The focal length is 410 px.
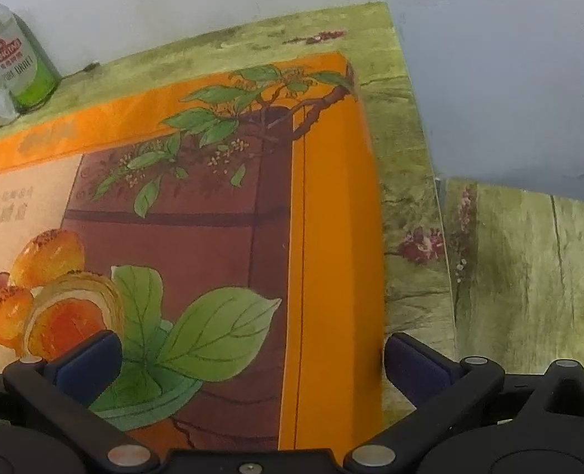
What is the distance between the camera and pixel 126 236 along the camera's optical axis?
186 millimetres

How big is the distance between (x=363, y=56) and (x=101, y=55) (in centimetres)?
37.0

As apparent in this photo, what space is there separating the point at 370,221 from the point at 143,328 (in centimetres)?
10.4

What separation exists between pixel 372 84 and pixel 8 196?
293 mm

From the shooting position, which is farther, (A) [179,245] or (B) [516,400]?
(A) [179,245]

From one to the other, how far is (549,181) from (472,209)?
0.175m

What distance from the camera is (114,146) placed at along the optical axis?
22.0 centimetres

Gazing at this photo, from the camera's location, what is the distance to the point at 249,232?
16.8 centimetres

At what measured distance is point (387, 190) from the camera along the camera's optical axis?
0.262m

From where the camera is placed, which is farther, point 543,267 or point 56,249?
point 543,267

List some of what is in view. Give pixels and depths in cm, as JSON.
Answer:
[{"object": "green beer can", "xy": [21, 60], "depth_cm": 44.4}]

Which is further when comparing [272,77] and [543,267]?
[543,267]

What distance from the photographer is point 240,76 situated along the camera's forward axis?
221 millimetres

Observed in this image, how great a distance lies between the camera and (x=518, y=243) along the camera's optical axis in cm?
55.8

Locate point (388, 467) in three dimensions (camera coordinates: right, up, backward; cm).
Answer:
(1.5, -3.4, -5.4)

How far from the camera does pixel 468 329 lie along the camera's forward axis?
1.662 ft

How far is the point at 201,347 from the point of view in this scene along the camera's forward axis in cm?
14.8

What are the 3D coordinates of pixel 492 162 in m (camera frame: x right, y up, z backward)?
(0.325, 0.118, -0.610)
